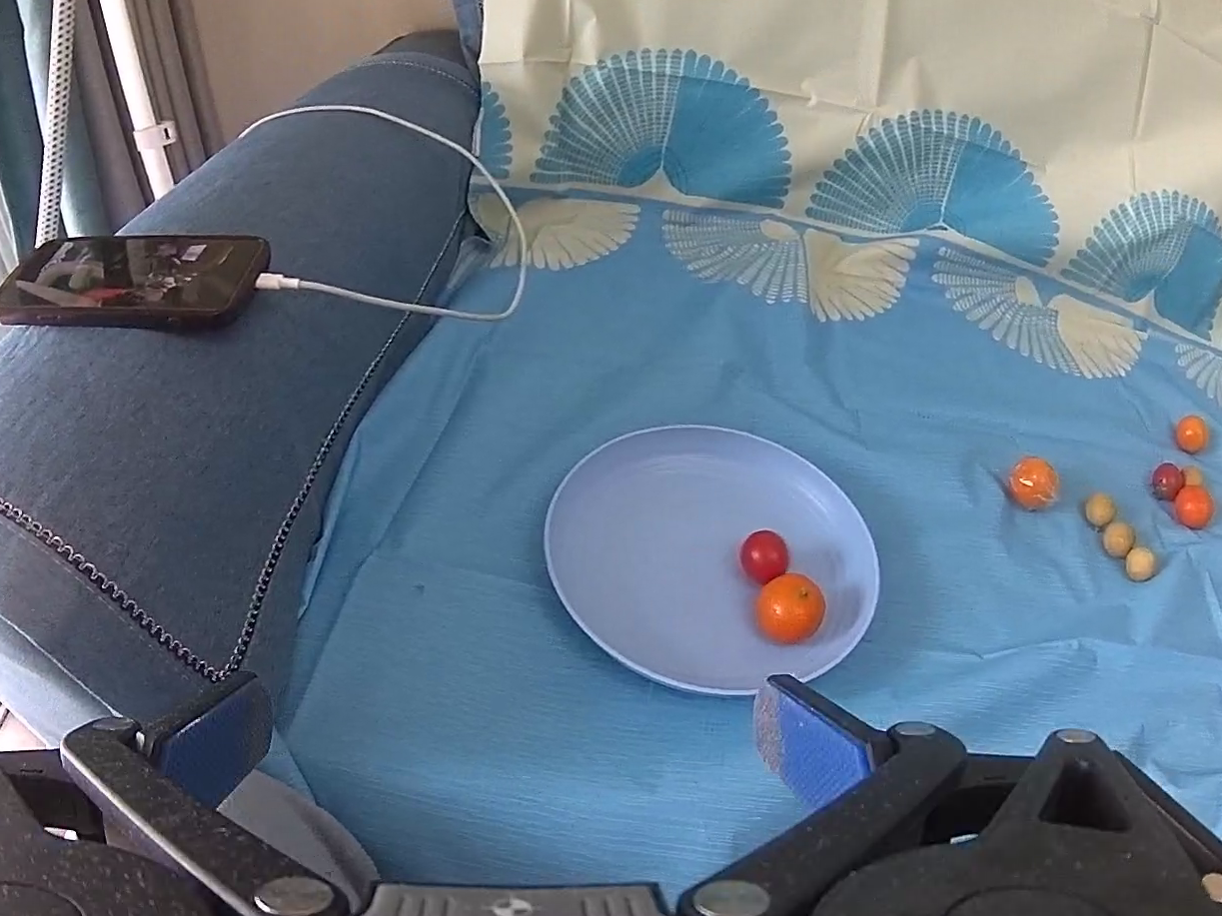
Looking at this photo, which side of the small red tomato at [763, 556] holds the phone at [152, 282], right or left? Left
If the robot visits the phone at [152, 282] first and then the small red tomato at [763, 556], which way does it travel between them, left or right? Right
If this photo were flipped upside down, would the phone at [152, 282] appear above the small red tomato at [763, 556]? No
